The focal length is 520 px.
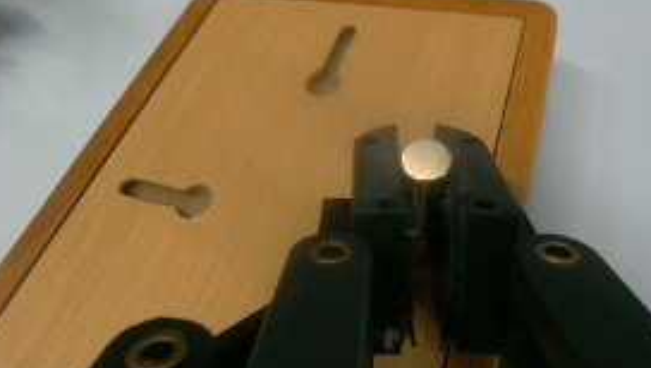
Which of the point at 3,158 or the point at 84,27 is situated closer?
the point at 3,158

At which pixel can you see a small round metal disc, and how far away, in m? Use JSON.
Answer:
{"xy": [427, 158], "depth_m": 0.093}

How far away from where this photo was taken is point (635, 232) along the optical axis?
13.8 cm

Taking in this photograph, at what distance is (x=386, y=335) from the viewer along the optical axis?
0.271 ft

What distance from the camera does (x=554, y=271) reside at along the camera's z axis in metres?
0.07

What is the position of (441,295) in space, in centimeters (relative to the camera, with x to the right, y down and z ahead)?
(1.9, 1.8, 8.5)

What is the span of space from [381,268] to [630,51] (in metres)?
0.14

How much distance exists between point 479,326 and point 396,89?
0.278 ft

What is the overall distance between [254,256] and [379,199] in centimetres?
3.5

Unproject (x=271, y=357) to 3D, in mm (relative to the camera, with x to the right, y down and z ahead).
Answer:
(-6, 18, 57)

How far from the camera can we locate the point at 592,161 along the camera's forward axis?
5.91 inches

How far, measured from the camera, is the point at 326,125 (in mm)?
139

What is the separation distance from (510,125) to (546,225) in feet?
0.11

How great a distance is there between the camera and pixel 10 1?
22.8cm

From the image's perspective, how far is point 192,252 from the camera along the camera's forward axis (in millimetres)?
113

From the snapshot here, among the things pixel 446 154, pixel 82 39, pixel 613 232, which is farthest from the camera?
pixel 82 39

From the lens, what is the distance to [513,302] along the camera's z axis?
0.244 ft

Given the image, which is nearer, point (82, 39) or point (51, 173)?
point (51, 173)
